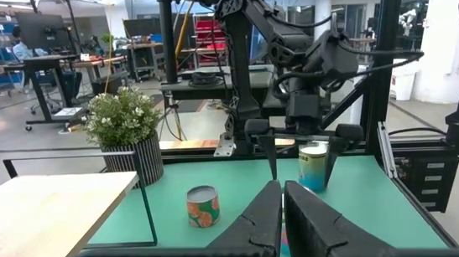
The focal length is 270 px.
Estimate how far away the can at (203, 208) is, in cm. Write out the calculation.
True span ≈ 7.9 cm
Edges: (203, 186), (203, 227)
Apparent span = 227 - 186 = 41 px
Distance from the camera = focal length * true span / apparent span = 270 * 7.9 / 41 = 52.0 cm
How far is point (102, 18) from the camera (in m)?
4.688
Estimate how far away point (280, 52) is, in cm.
47.7
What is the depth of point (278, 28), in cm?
51.6
